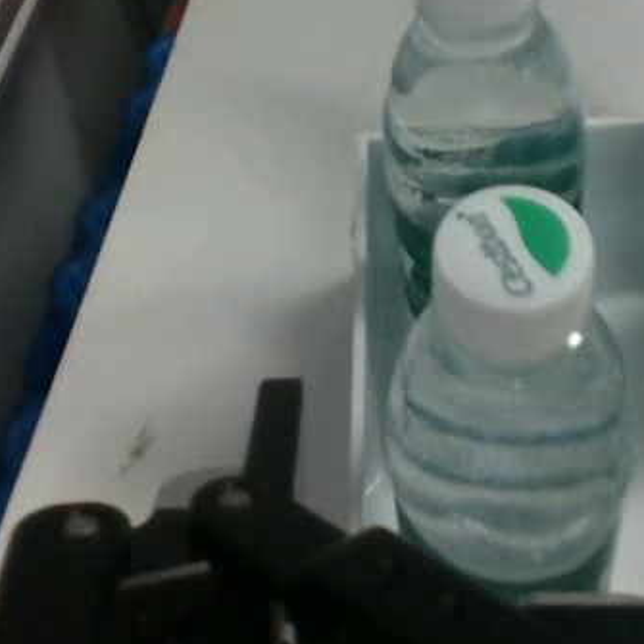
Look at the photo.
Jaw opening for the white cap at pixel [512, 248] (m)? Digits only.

0.031

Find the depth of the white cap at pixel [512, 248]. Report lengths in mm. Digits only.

229

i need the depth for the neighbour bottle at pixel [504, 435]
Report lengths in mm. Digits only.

248

